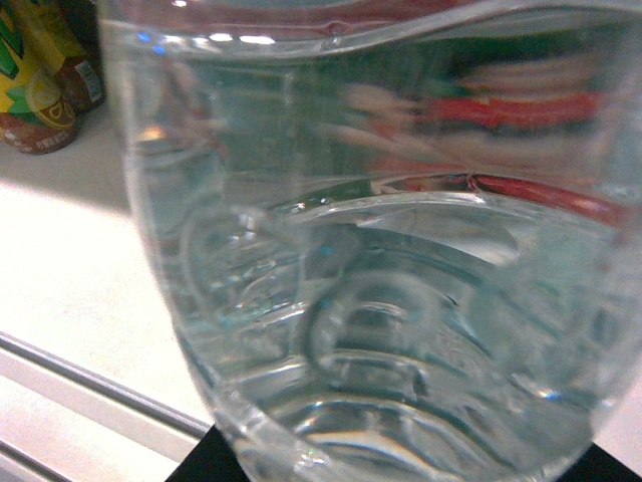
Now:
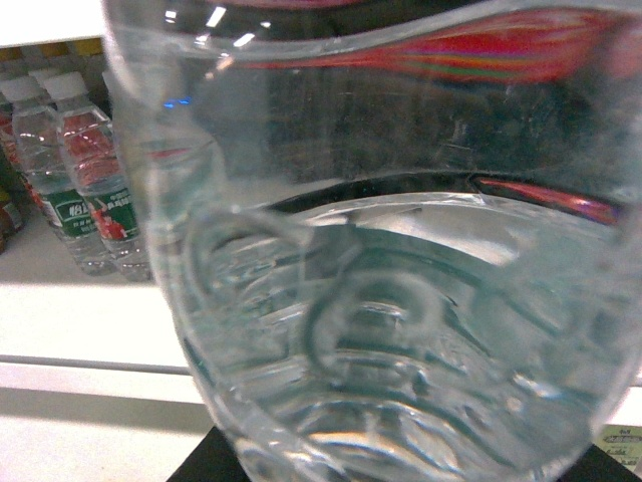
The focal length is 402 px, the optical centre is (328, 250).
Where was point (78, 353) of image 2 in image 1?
[190, 389]
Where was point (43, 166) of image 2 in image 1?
out of view
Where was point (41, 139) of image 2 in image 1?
out of view
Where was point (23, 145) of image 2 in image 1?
out of view
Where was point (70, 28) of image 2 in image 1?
out of view
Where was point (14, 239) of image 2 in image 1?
[90, 123]
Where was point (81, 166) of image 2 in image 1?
out of view
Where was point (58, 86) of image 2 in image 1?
out of view
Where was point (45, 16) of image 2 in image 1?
out of view
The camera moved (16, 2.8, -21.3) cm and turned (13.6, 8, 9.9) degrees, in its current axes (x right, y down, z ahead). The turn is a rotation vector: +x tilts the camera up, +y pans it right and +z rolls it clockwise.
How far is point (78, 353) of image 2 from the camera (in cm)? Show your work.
Match in image 1: (190, 389)
Lens distortion: small
Corrected for the turn = (190, 389) rotated by (-13.6, -8, -9.9) degrees = (141, 554)
Parallax in y = 554 - 353 = 201 px
Pixels from centre = 554 - 250 = 304 px
Depth = (focal length × move down - pixels from centre × move ahead) / parallax = (402 × 2.8 - 304 × (-21.3)) / 201 = (1125.6 - (-6475.2)) / 201 = 7600.8 / 201 = 37.8 cm
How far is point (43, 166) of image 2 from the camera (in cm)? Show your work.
Match in image 1: out of view, so can't triangulate
Estimated depth ≈ 41.2 cm
